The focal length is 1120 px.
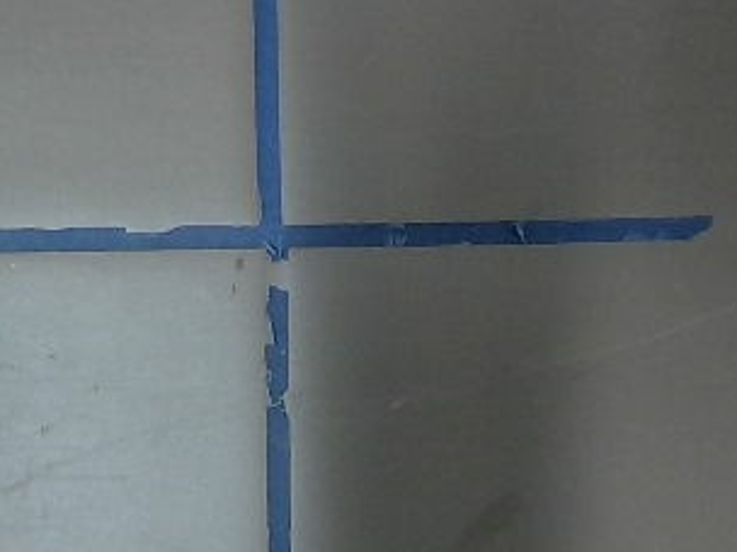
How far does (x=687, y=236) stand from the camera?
48.7cm

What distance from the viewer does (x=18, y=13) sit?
1.495 feet

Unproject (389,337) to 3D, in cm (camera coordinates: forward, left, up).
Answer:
(48.6, -0.9, -2.7)

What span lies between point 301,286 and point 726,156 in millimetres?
186

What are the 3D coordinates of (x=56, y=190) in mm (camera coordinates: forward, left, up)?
(467, 132, 37)

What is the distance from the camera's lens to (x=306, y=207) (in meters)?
0.475

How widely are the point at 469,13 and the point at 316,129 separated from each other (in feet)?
0.260

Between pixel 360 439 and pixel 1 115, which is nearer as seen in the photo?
pixel 1 115

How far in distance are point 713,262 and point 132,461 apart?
0.264 m

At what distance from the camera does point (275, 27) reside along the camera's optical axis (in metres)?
0.464

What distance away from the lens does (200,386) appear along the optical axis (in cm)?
48.3

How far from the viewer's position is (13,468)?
1.585 feet

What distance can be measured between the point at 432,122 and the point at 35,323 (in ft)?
0.625

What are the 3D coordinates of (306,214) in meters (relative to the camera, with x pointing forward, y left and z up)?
(0.476, 0.026, 0.026)

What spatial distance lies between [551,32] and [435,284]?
0.116 metres

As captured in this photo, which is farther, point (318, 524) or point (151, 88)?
point (318, 524)

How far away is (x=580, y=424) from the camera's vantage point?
1.629 feet

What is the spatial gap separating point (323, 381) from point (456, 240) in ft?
0.273

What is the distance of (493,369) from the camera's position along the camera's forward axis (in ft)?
1.609

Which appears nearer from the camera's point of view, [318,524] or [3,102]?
[3,102]

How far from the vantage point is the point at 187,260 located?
47.5 cm
